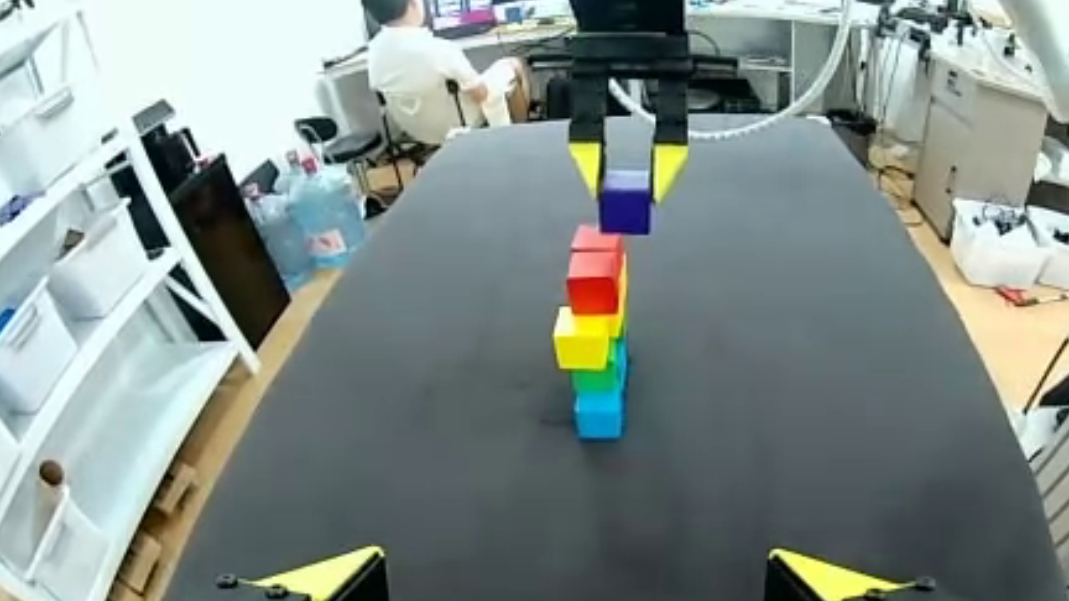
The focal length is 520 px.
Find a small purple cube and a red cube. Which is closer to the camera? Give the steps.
Small purple cube: at (629, 189), depth ≈ 29.5 cm
Red cube: at (595, 270), depth ≈ 32.6 cm
Depths: 29.5 < 32.6
Closer to the camera: small purple cube
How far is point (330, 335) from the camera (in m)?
0.506
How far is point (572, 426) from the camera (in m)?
0.387
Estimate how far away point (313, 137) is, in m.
2.008
